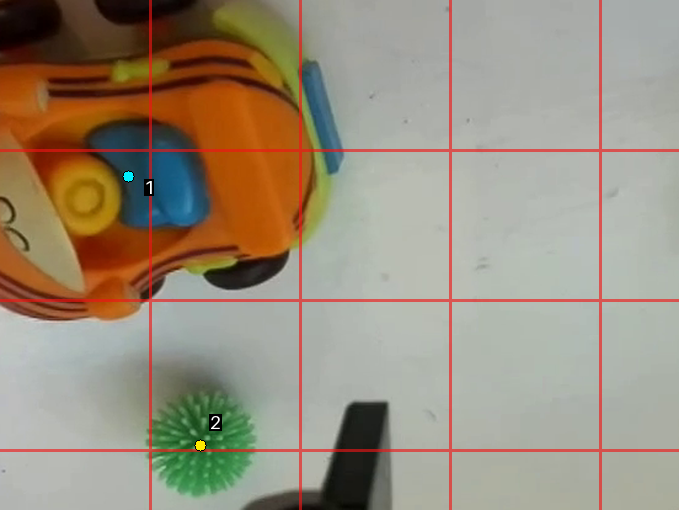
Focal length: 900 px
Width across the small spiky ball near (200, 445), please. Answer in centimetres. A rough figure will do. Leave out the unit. 4
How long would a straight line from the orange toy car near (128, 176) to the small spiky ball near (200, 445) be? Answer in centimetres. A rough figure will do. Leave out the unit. 11
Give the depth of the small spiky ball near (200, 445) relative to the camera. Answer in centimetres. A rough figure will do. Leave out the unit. 32
